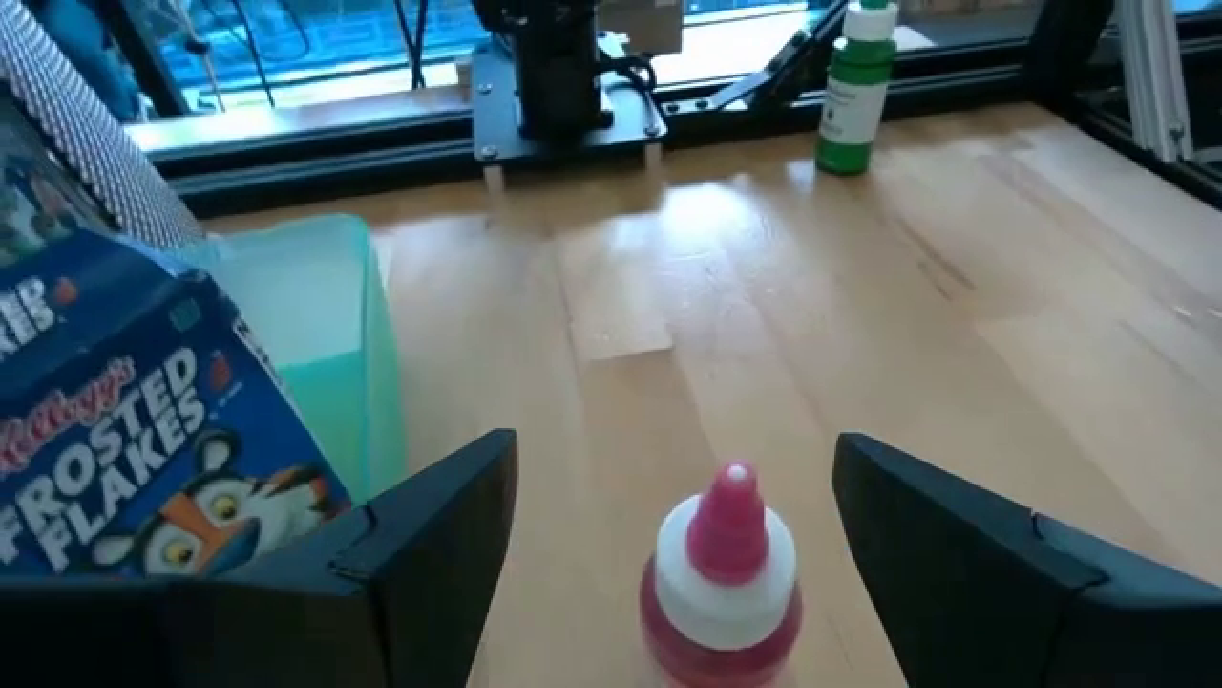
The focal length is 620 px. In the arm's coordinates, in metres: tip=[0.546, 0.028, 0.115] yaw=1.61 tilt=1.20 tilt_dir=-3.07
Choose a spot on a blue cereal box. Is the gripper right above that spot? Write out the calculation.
Blue cereal box: pixel (167, 476)
Going straight down, the gripper lands at: (674, 518)
Error right in the image: about -0.126 m
Error up in the image: about 0.024 m
Image right, in the arm's axes = (cos(yaw), sin(yaw)) = (cos(1.61), sin(1.61)) = (-0.039, 0.999)
Image up, in the arm's axes = (-sin(yaw), cos(yaw)) = (-0.999, -0.039)
Move = error right * image right + error up * image up = -0.126 * (-0.039, 0.999) + 0.024 * (-0.999, -0.039) = (-0.019, -0.127) m
Goal = tip + move = (0.546, 0.028) + (-0.019, -0.127) = (0.527, -0.099) m
Distance to move = sqrt((-0.019)^2 + (-0.127)^2) = 0.128 m
Lined up (within 0.02 m)? 0.128 >= 0.02, so no
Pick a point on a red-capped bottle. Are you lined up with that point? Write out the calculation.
Red-capped bottle: pixel (718, 581)
Going straight down, the gripper lands at: (674, 518)
Error right in the image: about 0.007 m
Error up in the image: about -0.013 m
Image right, in the arm's axes = (cos(yaw), sin(yaw)) = (cos(1.61), sin(1.61)) = (-0.039, 0.999)
Image up, in the arm's axes = (-sin(yaw), cos(yaw)) = (-0.999, -0.039)
Move = error right * image right + error up * image up = 0.007 * (-0.039, 0.999) + (-0.013) * (-0.999, -0.039) = (0.013, 0.007) m
Goal = tip + move = (0.546, 0.028) + (0.013, 0.007) = (0.559, 0.035) m
Distance to move = sqrt(0.013^2 + 0.007^2) = 0.015 m
Lined up (within 0.02 m)? 0.015 < 0.02, so yes
